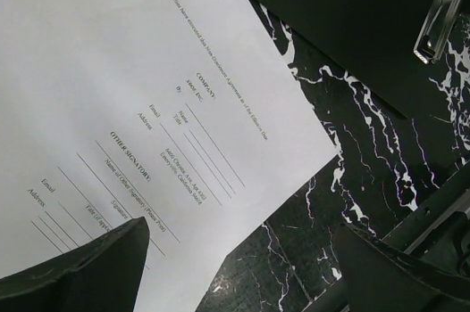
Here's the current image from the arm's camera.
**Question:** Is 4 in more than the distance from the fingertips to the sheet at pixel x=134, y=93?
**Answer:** No

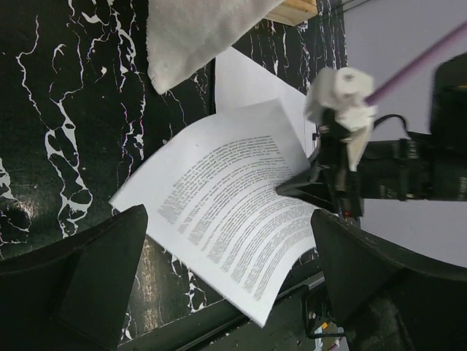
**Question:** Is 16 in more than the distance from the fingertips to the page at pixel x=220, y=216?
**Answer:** Yes

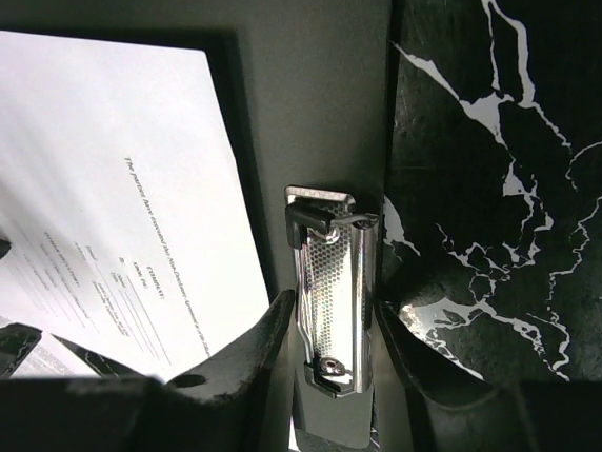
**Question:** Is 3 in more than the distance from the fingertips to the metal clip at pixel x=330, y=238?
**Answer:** Yes

